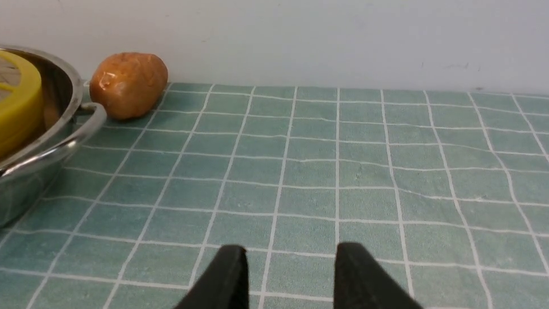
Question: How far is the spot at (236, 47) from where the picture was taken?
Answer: Approximately 574 millimetres.

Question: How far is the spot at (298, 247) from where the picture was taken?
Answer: Approximately 375 millimetres.

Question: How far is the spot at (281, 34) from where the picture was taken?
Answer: Approximately 557 millimetres.

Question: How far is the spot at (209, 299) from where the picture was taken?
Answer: Approximately 89 millimetres.

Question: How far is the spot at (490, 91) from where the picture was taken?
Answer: Approximately 571 millimetres.

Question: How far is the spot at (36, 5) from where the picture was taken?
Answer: Approximately 570 millimetres.

